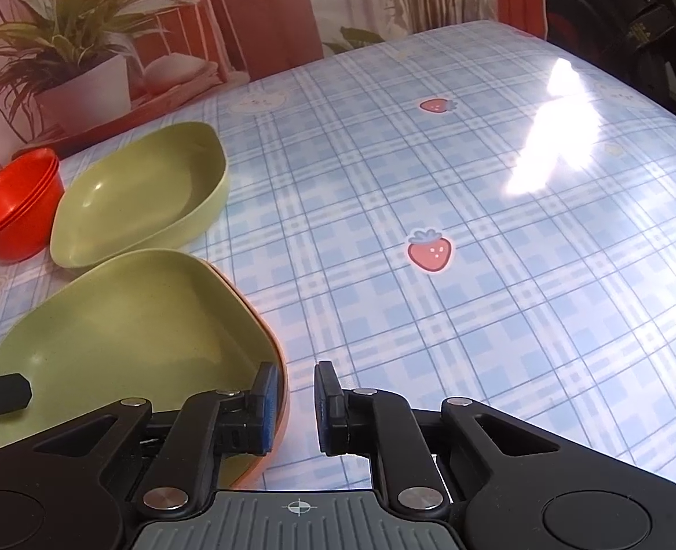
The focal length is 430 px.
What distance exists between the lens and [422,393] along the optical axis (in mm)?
193

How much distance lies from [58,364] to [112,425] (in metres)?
0.133

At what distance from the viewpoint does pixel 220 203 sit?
11.26 inches

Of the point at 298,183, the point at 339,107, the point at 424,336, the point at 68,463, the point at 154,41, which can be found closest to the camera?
the point at 68,463

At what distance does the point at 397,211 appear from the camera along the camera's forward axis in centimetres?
27.0

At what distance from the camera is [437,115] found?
0.334 m

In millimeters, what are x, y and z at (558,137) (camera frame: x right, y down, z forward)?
(172, -104, 292)

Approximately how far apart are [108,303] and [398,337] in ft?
0.477

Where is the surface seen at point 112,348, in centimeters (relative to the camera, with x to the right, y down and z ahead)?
(-10.7, 3.6, 18.6)

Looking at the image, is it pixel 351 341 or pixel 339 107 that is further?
pixel 339 107

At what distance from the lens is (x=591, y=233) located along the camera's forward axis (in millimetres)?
230

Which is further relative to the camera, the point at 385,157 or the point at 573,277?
the point at 385,157

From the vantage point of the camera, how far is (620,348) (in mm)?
183

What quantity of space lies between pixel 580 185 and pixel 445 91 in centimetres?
15.9

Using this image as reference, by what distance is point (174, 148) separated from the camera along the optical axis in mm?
346

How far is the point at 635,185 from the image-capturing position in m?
0.247

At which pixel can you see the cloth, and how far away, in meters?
(546, 155), 0.280 meters

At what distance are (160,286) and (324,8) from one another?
0.503m
